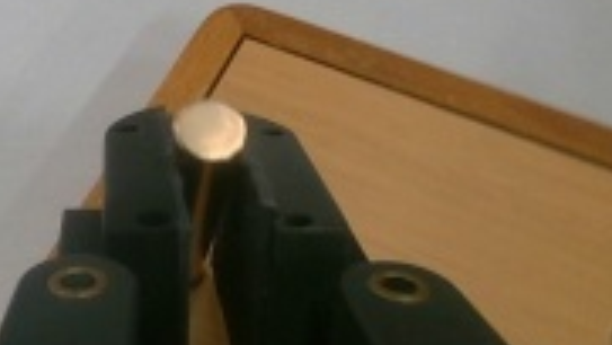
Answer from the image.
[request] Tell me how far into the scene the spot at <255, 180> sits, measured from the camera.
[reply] 90 millimeters
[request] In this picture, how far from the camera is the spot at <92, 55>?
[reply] 153 millimeters
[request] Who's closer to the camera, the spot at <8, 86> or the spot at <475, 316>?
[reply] the spot at <475, 316>
